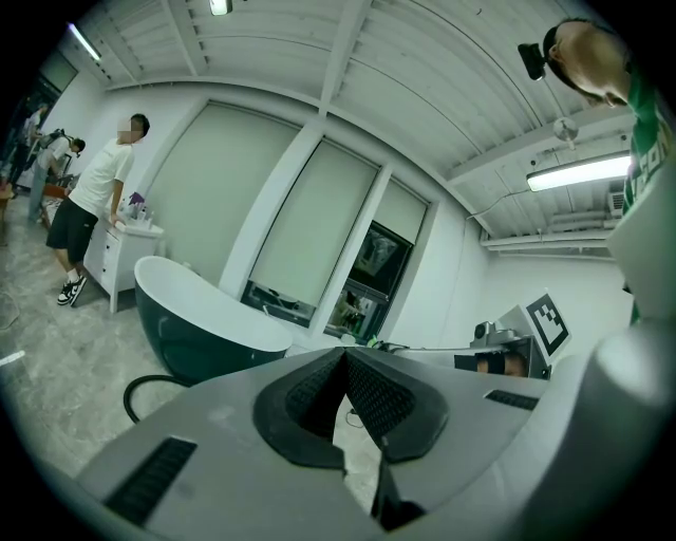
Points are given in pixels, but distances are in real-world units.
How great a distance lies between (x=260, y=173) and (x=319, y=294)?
145.2cm

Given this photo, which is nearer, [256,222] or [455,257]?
[256,222]

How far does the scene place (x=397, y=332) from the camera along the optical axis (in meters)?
1.72

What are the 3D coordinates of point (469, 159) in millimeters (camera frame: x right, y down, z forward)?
(1401, -1210, 1262)

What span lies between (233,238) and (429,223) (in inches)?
88.97

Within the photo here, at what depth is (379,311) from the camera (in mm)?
1996

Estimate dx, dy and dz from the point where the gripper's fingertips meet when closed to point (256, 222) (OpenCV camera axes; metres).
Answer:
(-0.795, -0.483, 1.227)

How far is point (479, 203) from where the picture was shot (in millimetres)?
1684

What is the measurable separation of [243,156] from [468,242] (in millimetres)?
3102

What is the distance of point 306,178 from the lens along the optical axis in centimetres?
158.1

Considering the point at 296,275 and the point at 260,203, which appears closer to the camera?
the point at 260,203

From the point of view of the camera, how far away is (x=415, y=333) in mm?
1776

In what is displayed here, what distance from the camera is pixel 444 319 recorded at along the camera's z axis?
6.176 ft

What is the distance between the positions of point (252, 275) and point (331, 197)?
1.17 m

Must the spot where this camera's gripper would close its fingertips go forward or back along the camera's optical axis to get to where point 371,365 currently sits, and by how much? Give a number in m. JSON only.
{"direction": "back", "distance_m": 0.024}

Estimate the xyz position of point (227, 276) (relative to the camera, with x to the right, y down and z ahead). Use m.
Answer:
(-1.053, 0.067, 1.292)

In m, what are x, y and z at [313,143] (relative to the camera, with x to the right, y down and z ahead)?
(-0.303, -1.338, 1.425)

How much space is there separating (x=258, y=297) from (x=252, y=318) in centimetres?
41.6

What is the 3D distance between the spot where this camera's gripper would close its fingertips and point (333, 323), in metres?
1.85

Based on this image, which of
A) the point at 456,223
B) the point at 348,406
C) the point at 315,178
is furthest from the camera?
the point at 456,223

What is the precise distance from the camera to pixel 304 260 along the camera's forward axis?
1.62 m

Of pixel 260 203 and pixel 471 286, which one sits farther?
pixel 471 286

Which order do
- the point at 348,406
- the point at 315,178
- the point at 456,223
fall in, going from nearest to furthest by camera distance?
the point at 348,406 < the point at 315,178 < the point at 456,223

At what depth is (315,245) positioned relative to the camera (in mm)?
1644

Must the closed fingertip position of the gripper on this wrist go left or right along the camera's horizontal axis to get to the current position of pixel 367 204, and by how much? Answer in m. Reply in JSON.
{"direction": "right", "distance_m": 0.267}

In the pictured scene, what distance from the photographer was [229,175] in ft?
4.47

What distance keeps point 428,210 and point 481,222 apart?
0.86 meters
